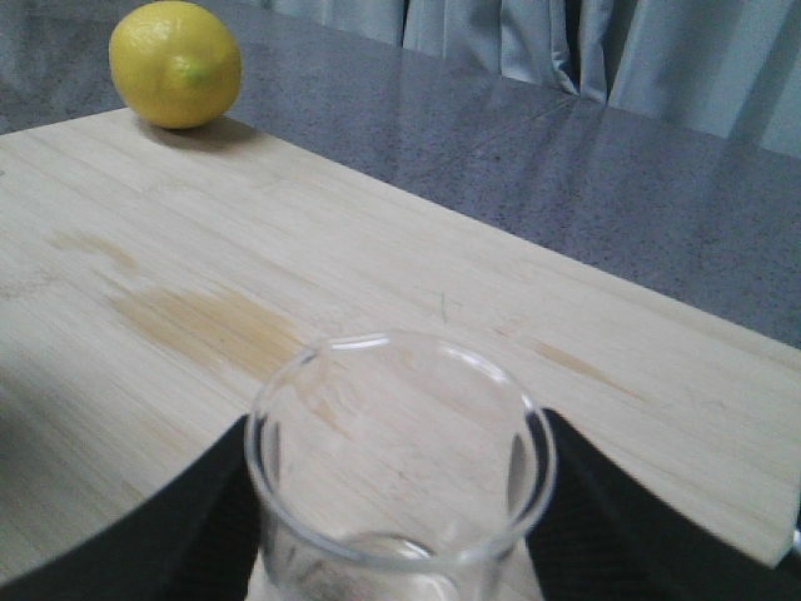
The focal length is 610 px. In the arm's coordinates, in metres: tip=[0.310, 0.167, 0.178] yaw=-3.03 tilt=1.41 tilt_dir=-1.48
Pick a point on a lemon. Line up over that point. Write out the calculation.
Lemon: at (173, 55)
Going straight down, the gripper lands at: (396, 559)
Gap right in the image ≈ -0.109 m
Gap up in the image ≈ 0.231 m
Image right, in the arm's axes = (cos(yaw), sin(yaw)) = (cos(-3.03), sin(-3.03)) = (-0.994, -0.111)
Image up, in the arm's axes = (-sin(yaw), cos(yaw)) = (0.111, -0.994)
Move = gap right * image right + gap up * image up = -0.109 * (-0.994, -0.111) + 0.231 * (0.111, -0.994) = (0.134, -0.218) m
New position = tip + move = (0.310, 0.167) + (0.134, -0.218) = (0.444, -0.051) m
Length of the move = sqrt(0.134^2 + (-0.218)^2) = 0.256 m
Lined up before moving (within 0.02 m)? 0.256 >= 0.02, so no
